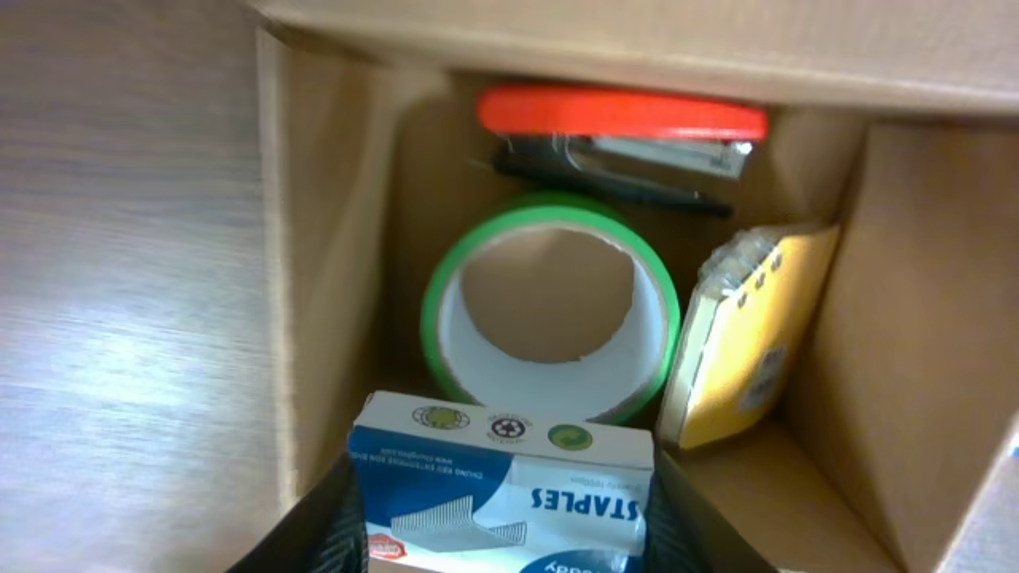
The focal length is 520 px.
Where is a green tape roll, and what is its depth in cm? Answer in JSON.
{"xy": [596, 389], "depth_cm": 20.9}
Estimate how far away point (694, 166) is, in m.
0.193
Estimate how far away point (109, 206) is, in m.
0.231
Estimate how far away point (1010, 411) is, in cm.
13.0
